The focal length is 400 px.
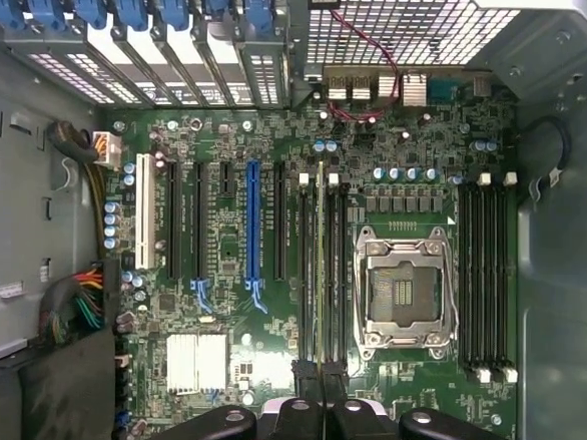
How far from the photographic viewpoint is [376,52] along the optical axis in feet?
0.83

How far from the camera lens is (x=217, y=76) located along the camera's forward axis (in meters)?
0.25

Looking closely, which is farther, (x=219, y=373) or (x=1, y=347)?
(x=219, y=373)

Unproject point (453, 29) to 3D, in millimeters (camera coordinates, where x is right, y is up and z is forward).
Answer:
(90, 107, 221)

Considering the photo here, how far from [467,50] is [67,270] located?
30.0 centimetres

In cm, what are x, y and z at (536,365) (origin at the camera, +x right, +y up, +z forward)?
(17.7, -10.6, 28.1)

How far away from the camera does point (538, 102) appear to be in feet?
0.89

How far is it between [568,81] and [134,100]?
0.934 feet

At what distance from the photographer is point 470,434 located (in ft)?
0.28

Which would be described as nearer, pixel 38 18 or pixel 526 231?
pixel 38 18

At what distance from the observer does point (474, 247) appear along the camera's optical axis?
0.30 m

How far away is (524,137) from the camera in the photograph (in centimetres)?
29.6

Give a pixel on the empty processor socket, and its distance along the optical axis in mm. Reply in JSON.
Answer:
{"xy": [402, 293], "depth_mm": 300}

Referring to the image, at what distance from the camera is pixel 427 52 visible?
0.25 metres

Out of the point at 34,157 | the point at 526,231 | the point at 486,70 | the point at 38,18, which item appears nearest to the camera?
the point at 38,18

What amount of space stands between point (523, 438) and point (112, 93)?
1.301 ft

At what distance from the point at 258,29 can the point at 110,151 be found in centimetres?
15.4

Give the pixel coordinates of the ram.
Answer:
[322, 253]

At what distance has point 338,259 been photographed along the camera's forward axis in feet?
0.99
